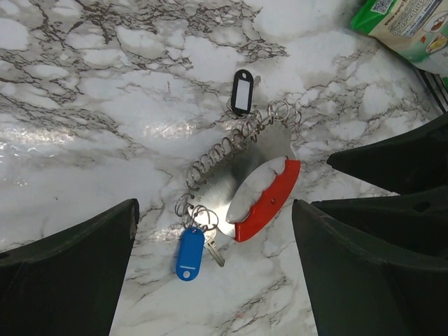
Which direction should the red plastic grip be nudged, left or right, to bring it sideways toward the blue tag near <189, 258> in the picture?
Options: right | left
Answer:
left
If a sideways scanning beam hits the blue tag near <189, 258> after the red plastic grip, is it travelling toward the right or left?
Options: left | right
Answer:
left
Which of the blue tag near <189, 258> or the red plastic grip survives longer if the picture is cropped upward from its bottom?
Options: the blue tag | the red plastic grip
Answer:
the red plastic grip
